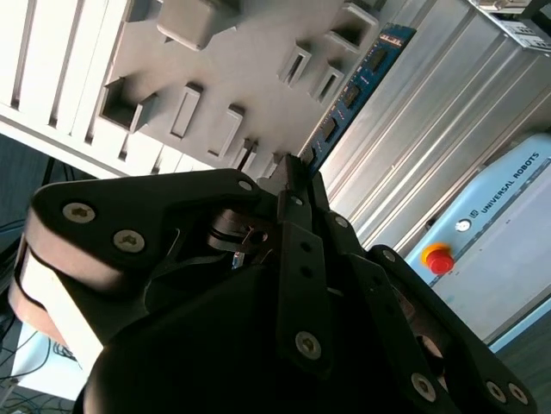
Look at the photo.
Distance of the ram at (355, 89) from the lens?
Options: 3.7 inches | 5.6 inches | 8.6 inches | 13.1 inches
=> 5.6 inches
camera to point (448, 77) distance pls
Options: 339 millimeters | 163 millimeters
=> 339 millimeters
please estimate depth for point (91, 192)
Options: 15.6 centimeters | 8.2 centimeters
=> 8.2 centimeters
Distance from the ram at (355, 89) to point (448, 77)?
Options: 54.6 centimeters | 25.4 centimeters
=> 25.4 centimeters
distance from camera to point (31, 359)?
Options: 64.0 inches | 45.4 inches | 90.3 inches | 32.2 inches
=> 64.0 inches
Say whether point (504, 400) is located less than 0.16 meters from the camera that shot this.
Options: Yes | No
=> Yes
